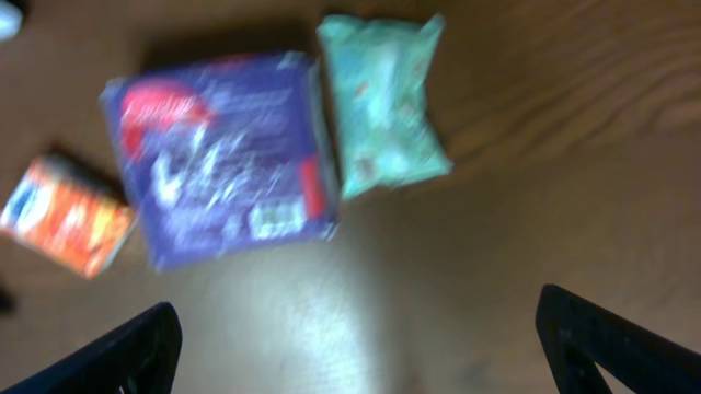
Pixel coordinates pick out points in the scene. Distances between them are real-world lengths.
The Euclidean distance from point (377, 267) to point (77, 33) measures 28.9 cm.
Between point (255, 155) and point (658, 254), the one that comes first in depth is point (255, 155).
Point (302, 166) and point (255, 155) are 3.1 cm apart.
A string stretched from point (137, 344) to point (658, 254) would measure 43.1 cm.
